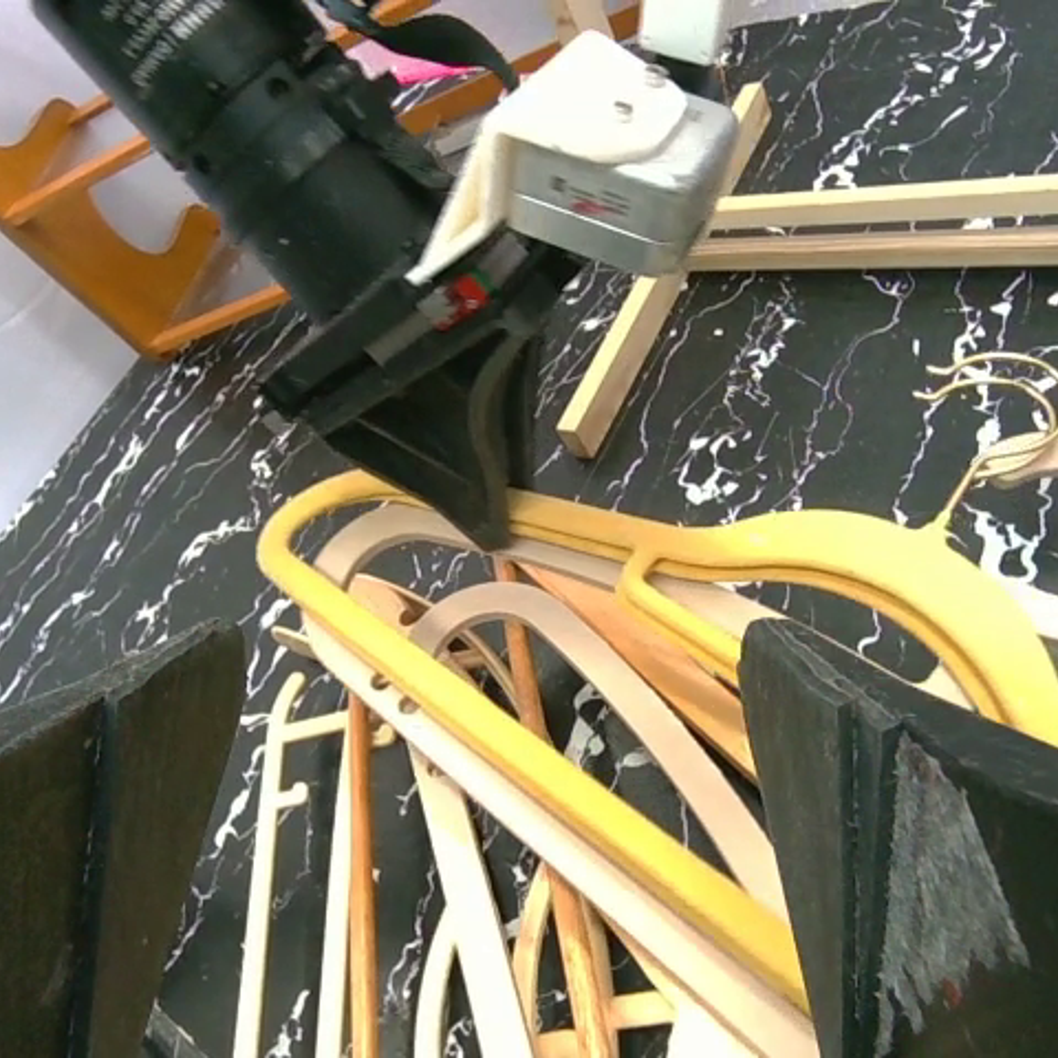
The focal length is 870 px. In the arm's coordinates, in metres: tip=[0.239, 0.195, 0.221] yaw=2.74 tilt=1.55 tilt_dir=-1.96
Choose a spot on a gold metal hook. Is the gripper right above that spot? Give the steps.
Gold metal hook: at (1030, 446)
Going straight down, the gripper lands at: (716, 852)
Error right in the image ≈ 0.128 m
Error up in the image ≈ 0.142 m
Image right, in the arm's axes = (cos(yaw), sin(yaw)) = (cos(2.74), sin(2.74)) = (-0.920, 0.391)
Image up, in the arm's axes = (-sin(yaw), cos(yaw)) = (-0.391, -0.920)
Move = error right · image right + error up · image up = 0.128 · (-0.920, 0.391) + 0.142 · (-0.391, -0.920) = (-0.173, -0.081) m
Target = tip + move = (0.239, 0.195) + (-0.173, -0.081) = (0.066, 0.114) m
Length of the move = √((-0.173)² + (-0.081)²) = 0.191 m
Lined up (within 0.02 m)? 0.191 ≥ 0.02, so no
